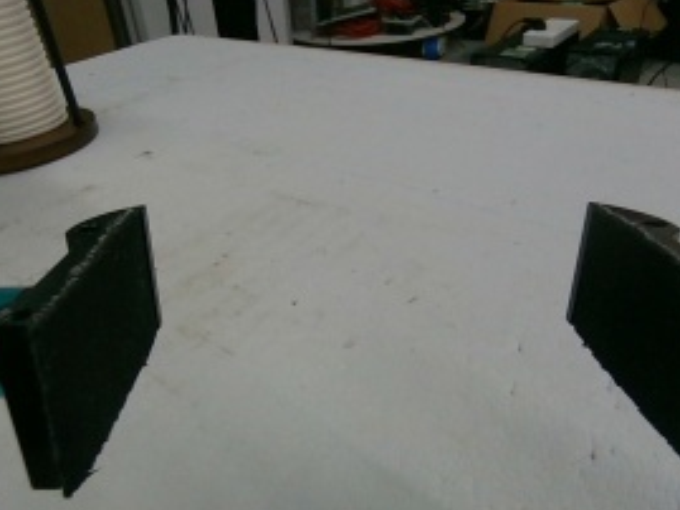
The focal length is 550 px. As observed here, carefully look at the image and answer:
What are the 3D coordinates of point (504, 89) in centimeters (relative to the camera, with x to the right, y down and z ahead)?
(11.6, -11.7, 39.5)

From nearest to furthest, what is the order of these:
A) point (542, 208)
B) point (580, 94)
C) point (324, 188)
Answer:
point (542, 208)
point (324, 188)
point (580, 94)

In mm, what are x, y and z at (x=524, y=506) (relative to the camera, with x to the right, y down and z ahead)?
(45, 62, 135)

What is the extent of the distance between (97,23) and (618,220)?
6.505ft

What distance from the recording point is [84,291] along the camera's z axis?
7.6 cm

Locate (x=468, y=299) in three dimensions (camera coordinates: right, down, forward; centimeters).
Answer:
(4.7, 1.6, 20.3)

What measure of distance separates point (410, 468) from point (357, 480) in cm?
1.5

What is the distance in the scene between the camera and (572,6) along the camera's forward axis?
1942 mm

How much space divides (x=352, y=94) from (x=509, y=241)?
8.67 inches

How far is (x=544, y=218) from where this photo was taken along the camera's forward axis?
0.247 metres

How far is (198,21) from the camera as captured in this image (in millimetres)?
1432

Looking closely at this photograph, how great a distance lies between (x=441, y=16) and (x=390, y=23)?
1.101 feet

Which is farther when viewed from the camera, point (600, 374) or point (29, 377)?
point (600, 374)

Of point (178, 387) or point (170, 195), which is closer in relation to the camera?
point (178, 387)

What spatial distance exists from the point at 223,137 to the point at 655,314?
0.315m

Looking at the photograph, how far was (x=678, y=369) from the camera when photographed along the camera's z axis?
7.9 centimetres

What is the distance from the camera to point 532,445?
0.149 m

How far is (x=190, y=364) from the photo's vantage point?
0.603 ft

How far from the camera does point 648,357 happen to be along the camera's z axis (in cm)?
8.6

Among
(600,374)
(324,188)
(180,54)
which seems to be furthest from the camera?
(180,54)

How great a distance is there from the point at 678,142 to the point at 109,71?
1.581 feet

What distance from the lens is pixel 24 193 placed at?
311 mm

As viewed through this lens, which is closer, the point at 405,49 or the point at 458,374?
the point at 458,374
